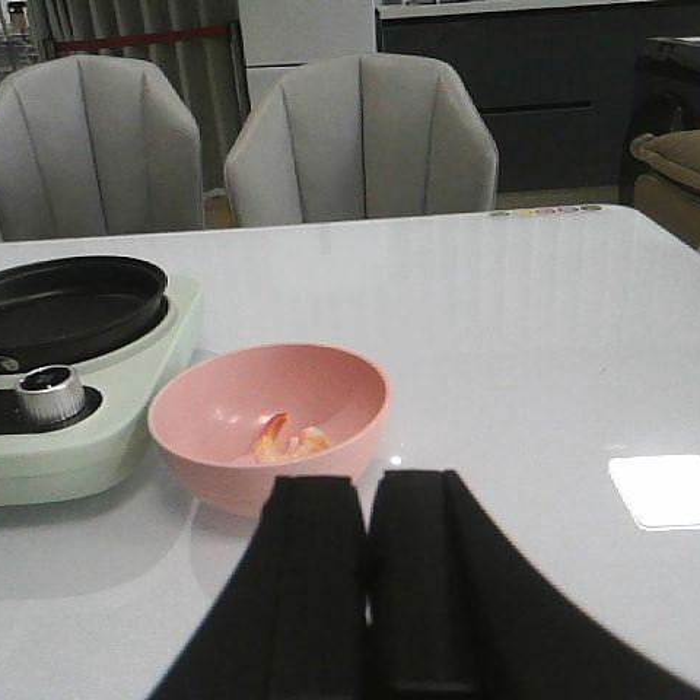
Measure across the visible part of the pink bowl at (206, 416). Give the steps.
Actual span ≈ 12.7 cm
Edges: (166, 460), (386, 381)
Span in the image = √((386 - 166)² + (460 - 381)²) = 234 px
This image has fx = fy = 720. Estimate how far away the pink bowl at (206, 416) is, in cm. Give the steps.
Distance = focal length × actual span / span in the image = 720 × 12.7 / 234 = 39.1 cm
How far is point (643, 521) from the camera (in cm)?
37.5
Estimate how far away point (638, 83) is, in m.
2.098
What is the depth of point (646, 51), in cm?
207.3
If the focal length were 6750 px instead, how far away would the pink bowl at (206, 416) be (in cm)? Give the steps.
Distance = focal length × actual span / span in the image = 6750 × 12.7 / 234 = 366.3 cm
